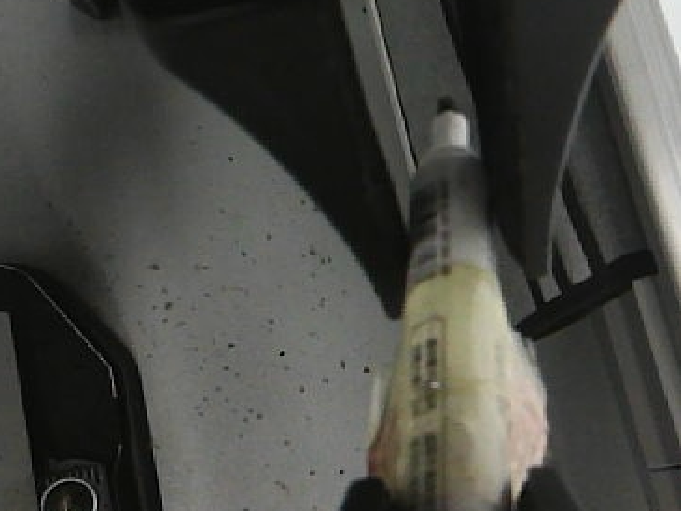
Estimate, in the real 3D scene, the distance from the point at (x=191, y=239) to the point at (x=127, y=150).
roughly 0.131 m
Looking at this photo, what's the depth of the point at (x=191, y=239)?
roughly 1.108 m
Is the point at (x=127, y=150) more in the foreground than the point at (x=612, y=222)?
nope
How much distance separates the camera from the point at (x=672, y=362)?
roughly 0.383 m
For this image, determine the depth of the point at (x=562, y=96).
roughly 0.123 m
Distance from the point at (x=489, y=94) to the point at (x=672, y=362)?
roughly 0.294 m
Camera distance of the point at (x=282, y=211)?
roughly 1.128 m
